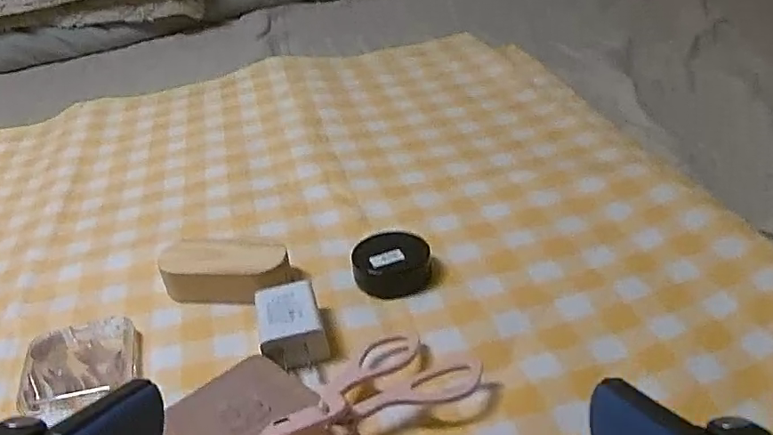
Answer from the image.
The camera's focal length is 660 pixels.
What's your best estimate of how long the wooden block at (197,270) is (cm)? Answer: 8.5 cm end to end.
